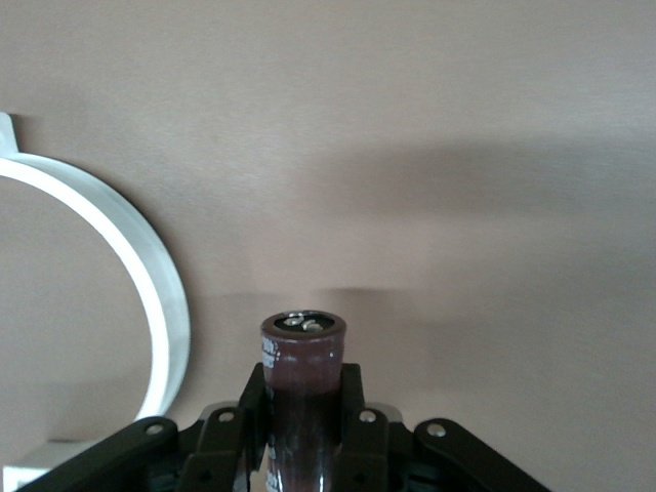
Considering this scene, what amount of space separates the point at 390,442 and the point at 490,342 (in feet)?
0.302

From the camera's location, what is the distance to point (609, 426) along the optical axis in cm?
18.6

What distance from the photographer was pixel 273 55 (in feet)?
0.552

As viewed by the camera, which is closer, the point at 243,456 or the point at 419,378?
the point at 243,456

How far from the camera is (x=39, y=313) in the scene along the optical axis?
205 mm

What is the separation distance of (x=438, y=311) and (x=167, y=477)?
126mm

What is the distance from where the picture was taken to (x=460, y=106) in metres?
0.165

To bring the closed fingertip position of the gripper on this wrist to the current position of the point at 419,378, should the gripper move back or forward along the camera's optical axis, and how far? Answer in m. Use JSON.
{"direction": "forward", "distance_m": 0.027}

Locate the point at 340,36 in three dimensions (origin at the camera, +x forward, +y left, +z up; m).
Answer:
(0.164, -0.004, 0.089)

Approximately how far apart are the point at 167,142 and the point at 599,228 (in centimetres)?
19.4

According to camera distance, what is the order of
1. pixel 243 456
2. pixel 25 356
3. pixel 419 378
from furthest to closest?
pixel 25 356 → pixel 419 378 → pixel 243 456

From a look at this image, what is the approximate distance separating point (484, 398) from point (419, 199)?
0.330 ft

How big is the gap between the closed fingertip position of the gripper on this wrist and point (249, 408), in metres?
0.043

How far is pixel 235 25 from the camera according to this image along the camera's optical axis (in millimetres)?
167

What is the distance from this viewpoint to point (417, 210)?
6.90 inches

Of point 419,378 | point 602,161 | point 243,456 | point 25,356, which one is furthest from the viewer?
point 25,356

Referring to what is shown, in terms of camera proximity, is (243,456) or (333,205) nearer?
(243,456)

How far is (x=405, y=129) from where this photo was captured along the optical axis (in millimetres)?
169

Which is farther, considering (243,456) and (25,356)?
(25,356)

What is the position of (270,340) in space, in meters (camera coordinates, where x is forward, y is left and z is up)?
(0.126, 0.019, -0.029)

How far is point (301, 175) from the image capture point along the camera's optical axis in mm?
177

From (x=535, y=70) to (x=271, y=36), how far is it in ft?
0.360

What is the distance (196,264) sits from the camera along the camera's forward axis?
0.626 feet

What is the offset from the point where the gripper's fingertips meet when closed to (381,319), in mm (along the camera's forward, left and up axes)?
(22, -34, 30)

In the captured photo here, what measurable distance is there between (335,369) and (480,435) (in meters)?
0.109

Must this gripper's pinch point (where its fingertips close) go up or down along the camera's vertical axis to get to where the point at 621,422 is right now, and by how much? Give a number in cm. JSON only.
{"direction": "down", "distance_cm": 1.9}

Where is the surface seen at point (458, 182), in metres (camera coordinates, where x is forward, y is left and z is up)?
(0.171, -0.055, 0.029)
